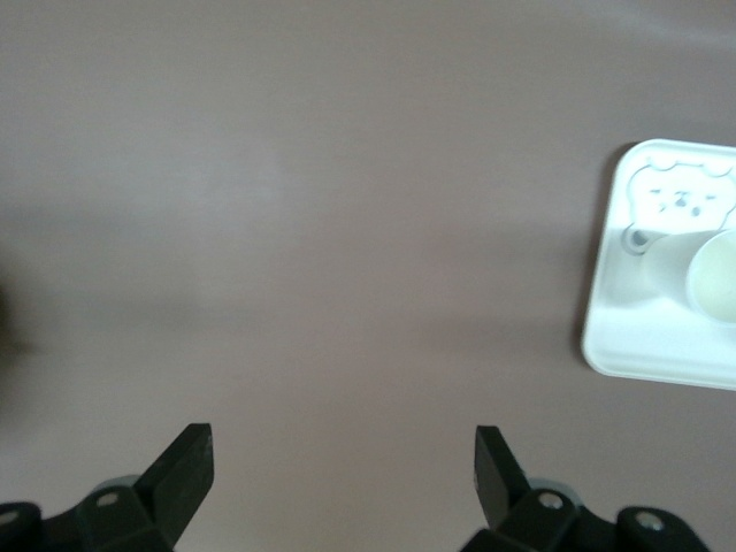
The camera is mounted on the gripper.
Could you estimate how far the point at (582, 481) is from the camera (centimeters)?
45.7cm

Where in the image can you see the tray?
(644, 332)

